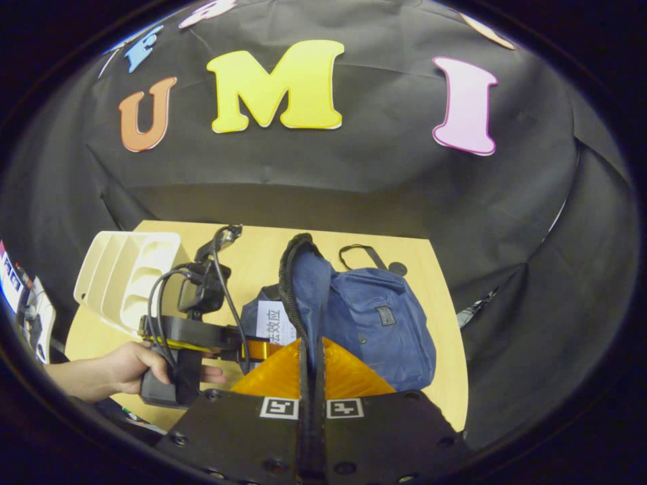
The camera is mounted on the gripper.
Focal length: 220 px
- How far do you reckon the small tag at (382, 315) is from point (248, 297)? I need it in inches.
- They're about 12.6 inches apart.
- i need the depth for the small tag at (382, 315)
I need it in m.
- Approximately 0.413 metres.
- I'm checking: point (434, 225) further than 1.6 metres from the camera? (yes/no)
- no
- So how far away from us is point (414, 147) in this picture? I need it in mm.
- I'd estimate 498 millimetres.
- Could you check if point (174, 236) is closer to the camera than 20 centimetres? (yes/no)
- no
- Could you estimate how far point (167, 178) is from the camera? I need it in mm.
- I'd say 651 millimetres.
